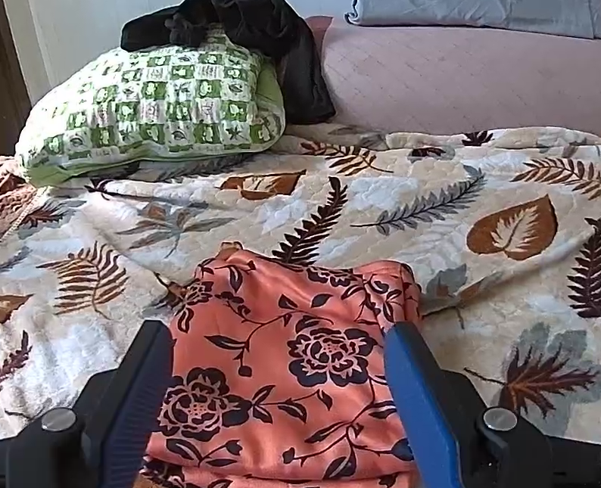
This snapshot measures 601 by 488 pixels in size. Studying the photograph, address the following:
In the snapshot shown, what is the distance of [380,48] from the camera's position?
2.716 feet

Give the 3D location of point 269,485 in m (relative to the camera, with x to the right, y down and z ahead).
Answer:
(-0.022, 0.186, 0.323)

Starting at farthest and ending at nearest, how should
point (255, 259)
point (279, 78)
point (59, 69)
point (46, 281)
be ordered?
point (59, 69) → point (279, 78) → point (46, 281) → point (255, 259)

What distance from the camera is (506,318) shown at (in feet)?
1.556

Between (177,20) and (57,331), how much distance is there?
607mm

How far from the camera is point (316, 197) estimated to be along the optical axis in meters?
0.710

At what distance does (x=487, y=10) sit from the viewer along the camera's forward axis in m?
0.800

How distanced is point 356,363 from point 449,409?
0.290 metres

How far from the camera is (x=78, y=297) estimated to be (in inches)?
21.72

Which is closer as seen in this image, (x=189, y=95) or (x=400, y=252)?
(x=400, y=252)

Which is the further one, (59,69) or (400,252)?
(59,69)

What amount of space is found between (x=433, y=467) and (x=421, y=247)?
526mm

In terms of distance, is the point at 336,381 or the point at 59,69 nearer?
the point at 336,381

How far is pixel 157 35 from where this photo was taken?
0.791 metres

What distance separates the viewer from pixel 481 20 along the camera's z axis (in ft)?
2.660

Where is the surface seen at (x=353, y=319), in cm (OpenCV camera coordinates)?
(5.0, 7.2, 43.4)

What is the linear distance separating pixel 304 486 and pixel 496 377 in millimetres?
213

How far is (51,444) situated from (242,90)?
744 mm

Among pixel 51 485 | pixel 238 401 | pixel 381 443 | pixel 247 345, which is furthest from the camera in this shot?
pixel 247 345

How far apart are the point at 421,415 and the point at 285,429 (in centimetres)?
25.8

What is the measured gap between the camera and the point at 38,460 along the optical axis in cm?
7.0

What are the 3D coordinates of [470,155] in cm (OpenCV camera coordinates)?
(29.6, -14.9, 76.0)

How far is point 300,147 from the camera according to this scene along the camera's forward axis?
2.768 feet
